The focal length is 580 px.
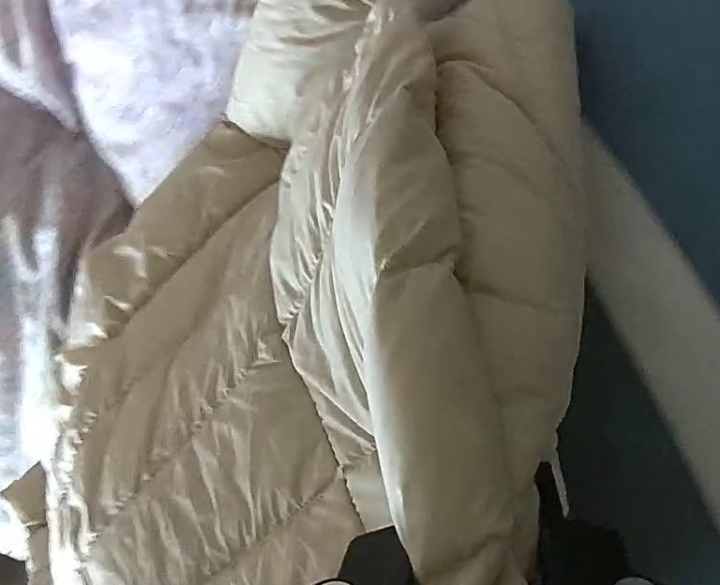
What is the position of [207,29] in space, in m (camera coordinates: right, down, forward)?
(-0.081, -0.129, 0.262)

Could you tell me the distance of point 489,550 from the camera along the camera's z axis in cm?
7.5

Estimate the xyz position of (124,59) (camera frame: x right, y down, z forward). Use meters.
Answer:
(-0.129, -0.122, 0.272)

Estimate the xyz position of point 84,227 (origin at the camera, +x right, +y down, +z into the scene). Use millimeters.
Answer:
(-200, -49, 384)

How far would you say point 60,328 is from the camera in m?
0.395

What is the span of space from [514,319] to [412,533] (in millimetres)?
40

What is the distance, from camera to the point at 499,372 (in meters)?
0.093

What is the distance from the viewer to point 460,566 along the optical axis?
74 mm

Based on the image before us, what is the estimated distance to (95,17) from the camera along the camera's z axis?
251mm

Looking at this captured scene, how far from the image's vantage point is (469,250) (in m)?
0.103

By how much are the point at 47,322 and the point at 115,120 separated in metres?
0.175

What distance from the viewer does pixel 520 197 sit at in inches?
4.05

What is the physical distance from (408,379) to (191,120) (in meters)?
0.252

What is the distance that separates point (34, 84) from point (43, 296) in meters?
0.160

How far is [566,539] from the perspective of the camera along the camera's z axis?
0.254ft

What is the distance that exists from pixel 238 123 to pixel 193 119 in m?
0.073

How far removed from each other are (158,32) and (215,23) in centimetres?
3.0

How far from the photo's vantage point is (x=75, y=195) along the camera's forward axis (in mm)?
378

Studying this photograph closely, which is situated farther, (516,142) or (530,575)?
(516,142)
